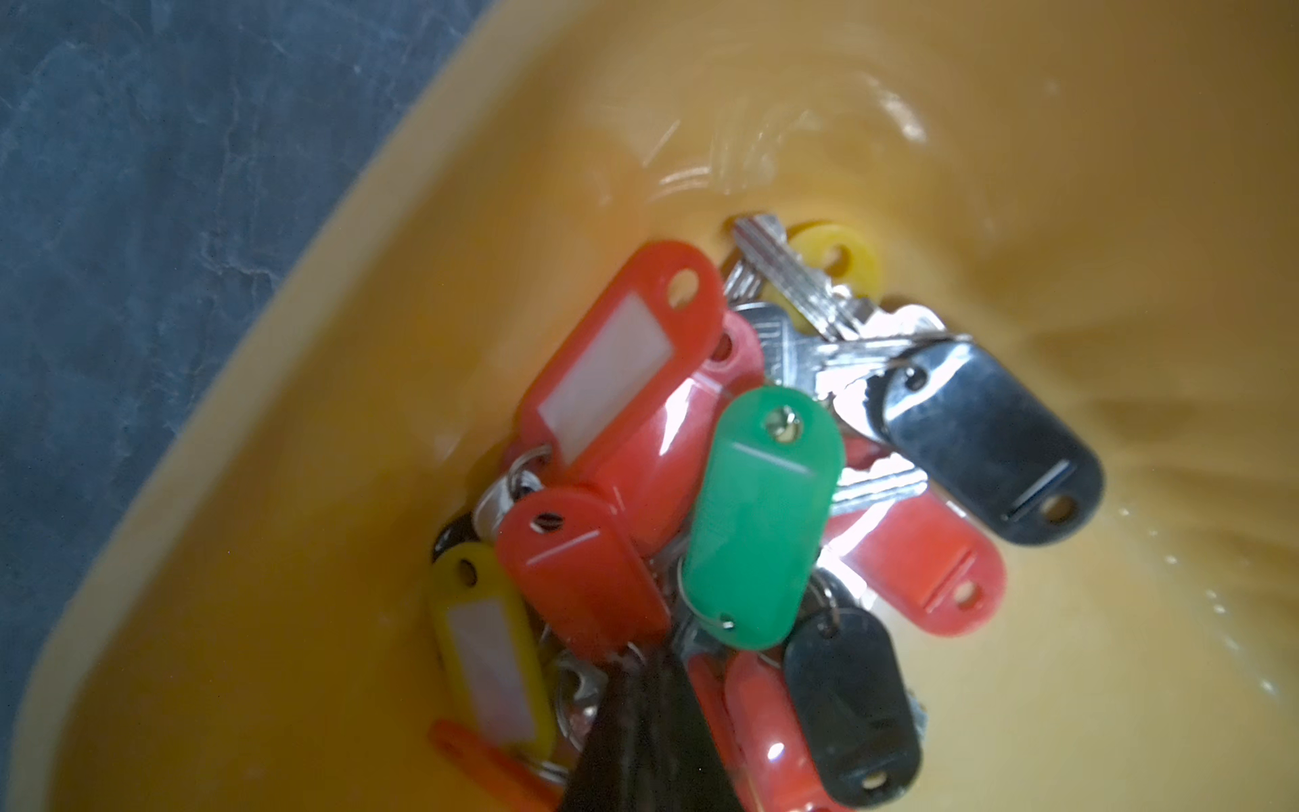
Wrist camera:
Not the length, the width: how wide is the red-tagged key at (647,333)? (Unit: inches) 0.8 inches.
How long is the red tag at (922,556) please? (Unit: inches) 1.3 inches.
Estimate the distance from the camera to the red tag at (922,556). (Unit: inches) 3.5 inches.
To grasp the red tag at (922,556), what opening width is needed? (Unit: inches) 0.9 inches.
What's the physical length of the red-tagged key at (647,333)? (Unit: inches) 1.7 inches.
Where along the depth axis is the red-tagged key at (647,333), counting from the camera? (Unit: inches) 3.1 inches.
